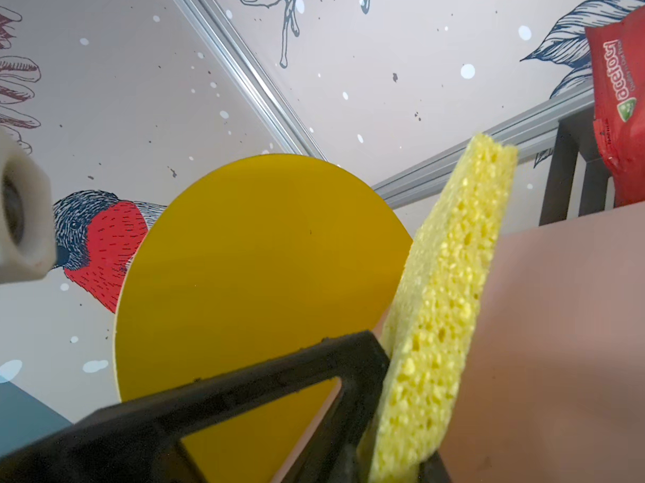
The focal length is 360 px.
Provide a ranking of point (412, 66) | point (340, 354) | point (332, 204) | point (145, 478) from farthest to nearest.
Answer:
point (412, 66) > point (332, 204) > point (340, 354) > point (145, 478)

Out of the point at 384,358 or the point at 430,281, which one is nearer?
the point at 430,281

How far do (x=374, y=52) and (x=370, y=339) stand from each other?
42.8 cm

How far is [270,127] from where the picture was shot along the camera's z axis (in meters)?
0.641

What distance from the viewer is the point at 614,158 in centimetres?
22.7

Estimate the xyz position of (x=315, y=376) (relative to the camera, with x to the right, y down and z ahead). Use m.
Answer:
(-0.001, 0.037, 0.105)

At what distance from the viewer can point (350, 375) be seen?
0.109m

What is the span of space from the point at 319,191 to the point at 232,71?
0.466 meters

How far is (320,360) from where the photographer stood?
10.7 centimetres

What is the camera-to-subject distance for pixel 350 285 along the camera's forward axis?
23.8 centimetres

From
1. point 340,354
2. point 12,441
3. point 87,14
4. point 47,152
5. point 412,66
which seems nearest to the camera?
point 340,354

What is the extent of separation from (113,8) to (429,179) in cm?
49.1

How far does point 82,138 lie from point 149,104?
9.5cm

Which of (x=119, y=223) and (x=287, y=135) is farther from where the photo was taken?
(x=287, y=135)

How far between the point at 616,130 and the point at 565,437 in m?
0.225

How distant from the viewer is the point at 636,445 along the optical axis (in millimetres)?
82

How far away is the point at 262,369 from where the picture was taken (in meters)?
0.099

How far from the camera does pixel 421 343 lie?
0.088 meters

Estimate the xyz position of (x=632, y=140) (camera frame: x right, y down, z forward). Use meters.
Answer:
(0.209, -0.065, 0.210)

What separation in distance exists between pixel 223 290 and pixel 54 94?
47.3 cm

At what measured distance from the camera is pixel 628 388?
94 millimetres

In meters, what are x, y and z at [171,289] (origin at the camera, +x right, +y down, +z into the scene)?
(-0.071, 0.023, 0.190)

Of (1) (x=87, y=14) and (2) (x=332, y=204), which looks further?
(1) (x=87, y=14)
